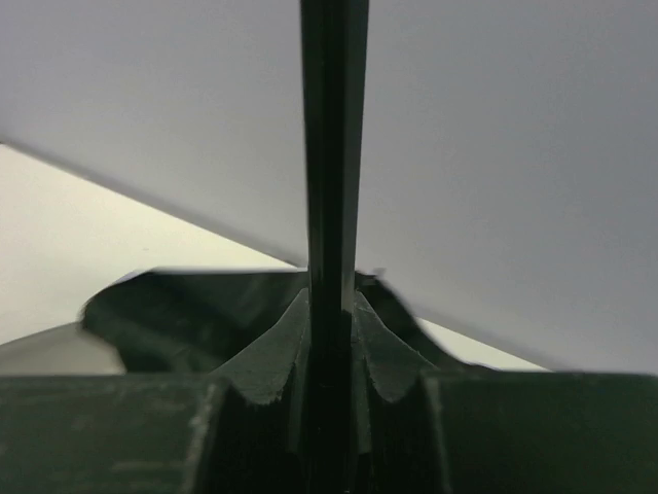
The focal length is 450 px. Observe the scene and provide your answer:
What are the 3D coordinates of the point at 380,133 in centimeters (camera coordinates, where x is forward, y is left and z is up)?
(46.1, -5.4, 11.8)

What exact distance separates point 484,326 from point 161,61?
51.8cm

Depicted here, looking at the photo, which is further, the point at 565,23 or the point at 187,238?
the point at 187,238

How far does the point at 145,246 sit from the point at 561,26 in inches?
22.04

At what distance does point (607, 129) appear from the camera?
1.224ft

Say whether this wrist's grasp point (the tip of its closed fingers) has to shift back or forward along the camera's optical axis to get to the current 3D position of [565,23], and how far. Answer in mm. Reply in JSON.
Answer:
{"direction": "forward", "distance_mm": 184}

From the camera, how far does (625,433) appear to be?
0.101 ft

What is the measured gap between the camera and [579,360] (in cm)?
57.1

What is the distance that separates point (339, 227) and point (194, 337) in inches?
7.60

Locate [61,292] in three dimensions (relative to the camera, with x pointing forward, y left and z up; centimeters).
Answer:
(57.1, 34.1, -5.8)

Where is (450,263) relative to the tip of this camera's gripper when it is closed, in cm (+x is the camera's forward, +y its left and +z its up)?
(39.8, -15.0, -0.3)

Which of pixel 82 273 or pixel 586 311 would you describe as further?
pixel 82 273

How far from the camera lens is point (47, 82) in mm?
602

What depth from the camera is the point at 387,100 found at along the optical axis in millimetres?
433

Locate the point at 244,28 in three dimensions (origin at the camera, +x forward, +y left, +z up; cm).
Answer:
(44.0, 8.3, 21.6)

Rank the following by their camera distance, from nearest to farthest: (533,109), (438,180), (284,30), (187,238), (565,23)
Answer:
1. (565,23)
2. (533,109)
3. (284,30)
4. (438,180)
5. (187,238)

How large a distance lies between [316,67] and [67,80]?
654 mm

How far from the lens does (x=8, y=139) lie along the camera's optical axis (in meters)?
0.727

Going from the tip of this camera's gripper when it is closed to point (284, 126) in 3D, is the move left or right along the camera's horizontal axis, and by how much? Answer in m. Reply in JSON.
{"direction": "left", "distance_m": 0.050}

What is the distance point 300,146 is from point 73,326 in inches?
13.04

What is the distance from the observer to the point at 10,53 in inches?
23.24

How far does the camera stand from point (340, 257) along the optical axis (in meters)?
0.083

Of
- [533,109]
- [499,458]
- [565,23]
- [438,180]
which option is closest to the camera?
[499,458]

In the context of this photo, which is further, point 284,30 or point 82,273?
point 82,273

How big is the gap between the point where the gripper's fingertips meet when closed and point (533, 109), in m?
0.328

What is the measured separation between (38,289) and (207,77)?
344 mm

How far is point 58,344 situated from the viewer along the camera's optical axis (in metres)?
0.498
